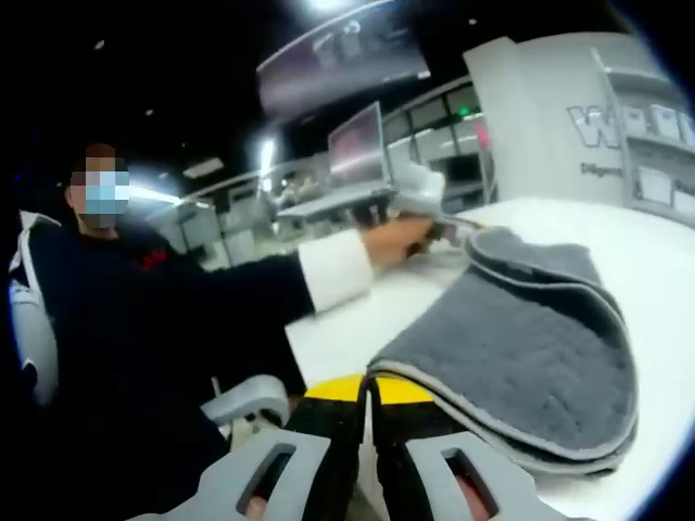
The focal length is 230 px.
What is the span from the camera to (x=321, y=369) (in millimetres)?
194

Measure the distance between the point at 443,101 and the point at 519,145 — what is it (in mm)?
1814

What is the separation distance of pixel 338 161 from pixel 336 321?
674 millimetres

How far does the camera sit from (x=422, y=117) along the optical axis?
11.093 ft

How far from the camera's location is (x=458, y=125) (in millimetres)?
2914

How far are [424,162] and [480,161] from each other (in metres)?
1.75

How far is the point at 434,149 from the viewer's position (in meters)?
3.52

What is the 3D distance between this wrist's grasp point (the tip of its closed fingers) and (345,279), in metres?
0.18

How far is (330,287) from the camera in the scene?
0.29m

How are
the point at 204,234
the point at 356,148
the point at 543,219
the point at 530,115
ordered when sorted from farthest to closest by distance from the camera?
the point at 204,234 → the point at 530,115 → the point at 356,148 → the point at 543,219

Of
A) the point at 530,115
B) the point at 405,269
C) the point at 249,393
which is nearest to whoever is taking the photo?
the point at 249,393

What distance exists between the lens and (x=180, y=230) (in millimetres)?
3105

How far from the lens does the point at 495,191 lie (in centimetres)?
230.9

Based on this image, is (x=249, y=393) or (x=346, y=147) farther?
(x=346, y=147)

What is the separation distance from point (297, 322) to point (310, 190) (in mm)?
4436

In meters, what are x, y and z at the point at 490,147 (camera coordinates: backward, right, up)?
(-2.106, 1.509, 1.448)

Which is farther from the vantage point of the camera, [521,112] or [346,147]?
[521,112]

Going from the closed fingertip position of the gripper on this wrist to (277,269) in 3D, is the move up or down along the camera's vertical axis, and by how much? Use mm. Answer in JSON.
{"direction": "up", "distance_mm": 57}

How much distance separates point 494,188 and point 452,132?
4.985ft

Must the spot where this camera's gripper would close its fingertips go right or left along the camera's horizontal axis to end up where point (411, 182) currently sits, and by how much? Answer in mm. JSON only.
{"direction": "right", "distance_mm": 59}

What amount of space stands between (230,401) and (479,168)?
3.13 meters

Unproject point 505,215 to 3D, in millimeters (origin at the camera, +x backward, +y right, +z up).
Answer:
(-608, 453, 174)

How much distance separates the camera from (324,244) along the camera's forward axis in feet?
1.00

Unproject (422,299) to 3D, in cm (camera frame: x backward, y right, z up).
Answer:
(-27.5, 7.6, -3.5)

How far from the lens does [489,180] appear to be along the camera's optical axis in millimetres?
2259

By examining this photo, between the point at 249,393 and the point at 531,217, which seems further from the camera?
the point at 531,217

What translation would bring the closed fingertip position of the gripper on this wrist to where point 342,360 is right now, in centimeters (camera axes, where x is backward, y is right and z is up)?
(-7.3, -2.9, -2.8)
